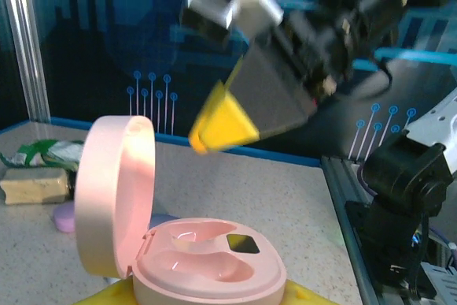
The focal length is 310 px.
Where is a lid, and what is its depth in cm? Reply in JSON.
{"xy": [109, 236], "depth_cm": 6.5}
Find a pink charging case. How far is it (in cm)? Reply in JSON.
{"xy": [193, 276], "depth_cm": 6.7}
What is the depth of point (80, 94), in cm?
77.5
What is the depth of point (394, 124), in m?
0.656
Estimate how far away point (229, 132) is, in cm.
19.8
